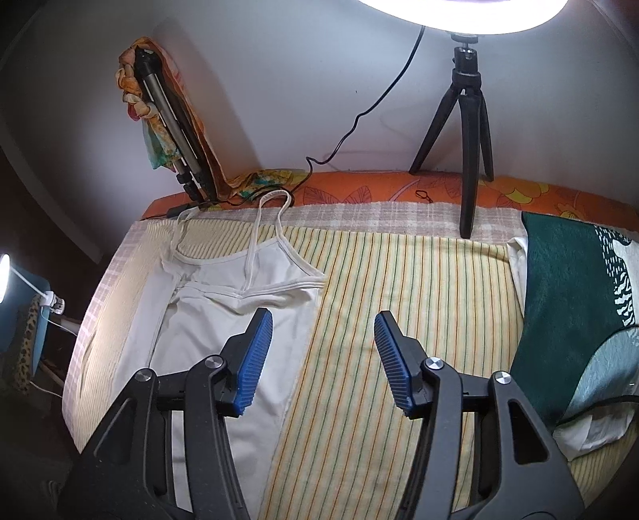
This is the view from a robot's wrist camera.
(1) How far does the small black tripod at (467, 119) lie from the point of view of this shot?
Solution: 19.1 cm
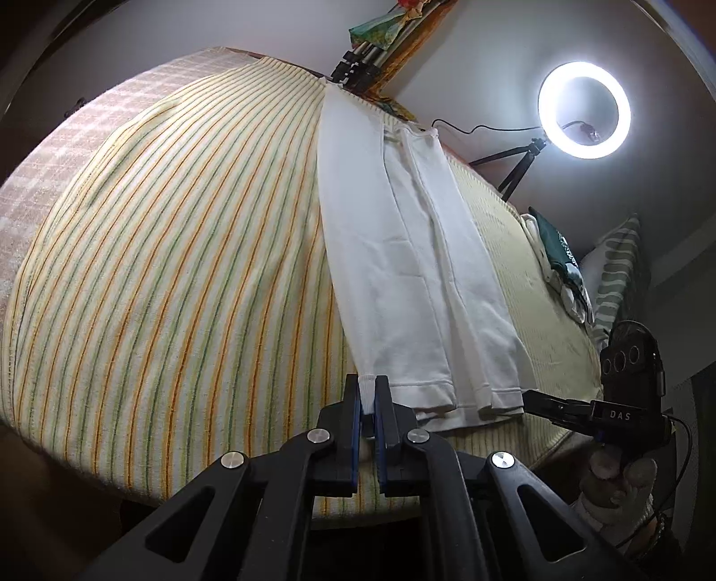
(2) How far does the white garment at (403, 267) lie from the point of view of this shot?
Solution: 20.0 cm
